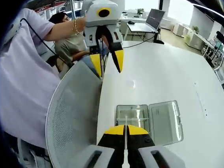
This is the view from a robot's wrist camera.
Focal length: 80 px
In the actual world, the fixture near (x=133, y=115) is how far from point (x=91, y=63)?
approx. 76.5 cm

50 cm — is the fixture near (x=133, y=115) closer than that to the camera? Answer yes or no.
yes

For this image, determine the depth of point (x=185, y=83).
approx. 36.1 cm

Along the viewing direction, how far away is point (x=79, y=140)?
approx. 24.1 cm

Camera-wise, point (x=163, y=117) or point (x=91, y=63), which is closer?
point (x=163, y=117)

